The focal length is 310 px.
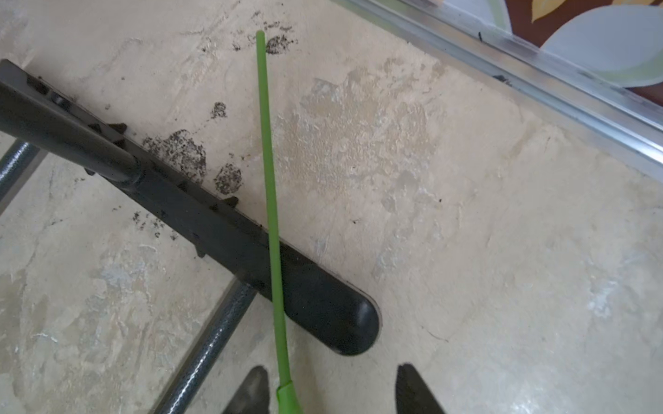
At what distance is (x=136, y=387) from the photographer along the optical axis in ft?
0.56

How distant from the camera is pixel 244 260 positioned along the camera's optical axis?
155mm

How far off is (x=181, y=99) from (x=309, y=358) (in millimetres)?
181

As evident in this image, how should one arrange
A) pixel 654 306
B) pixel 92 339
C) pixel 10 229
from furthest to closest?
pixel 10 229
pixel 92 339
pixel 654 306

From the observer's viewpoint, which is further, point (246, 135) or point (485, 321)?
point (246, 135)

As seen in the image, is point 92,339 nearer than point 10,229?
Yes

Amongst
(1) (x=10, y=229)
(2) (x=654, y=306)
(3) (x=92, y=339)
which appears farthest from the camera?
(1) (x=10, y=229)

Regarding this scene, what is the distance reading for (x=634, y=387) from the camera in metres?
0.14

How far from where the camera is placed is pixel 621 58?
8.13 inches

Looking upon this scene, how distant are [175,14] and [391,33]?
0.17m

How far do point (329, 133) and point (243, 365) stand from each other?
133 millimetres

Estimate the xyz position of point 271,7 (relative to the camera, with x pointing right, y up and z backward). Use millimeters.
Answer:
(-44, 137, -228)

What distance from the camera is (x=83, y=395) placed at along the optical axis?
0.576 ft

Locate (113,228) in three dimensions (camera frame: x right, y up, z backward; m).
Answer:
(-0.141, -0.013, -0.200)

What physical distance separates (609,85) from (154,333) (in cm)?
33.9

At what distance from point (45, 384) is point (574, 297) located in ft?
0.95

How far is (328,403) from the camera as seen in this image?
0.510ft

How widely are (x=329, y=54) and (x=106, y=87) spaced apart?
17.0 centimetres

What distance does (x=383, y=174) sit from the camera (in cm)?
18.2

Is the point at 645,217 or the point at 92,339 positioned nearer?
the point at 645,217

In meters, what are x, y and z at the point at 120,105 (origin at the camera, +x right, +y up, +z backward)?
(-0.154, 0.069, -0.226)

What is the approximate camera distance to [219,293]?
17.8cm

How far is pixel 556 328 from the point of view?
150 millimetres
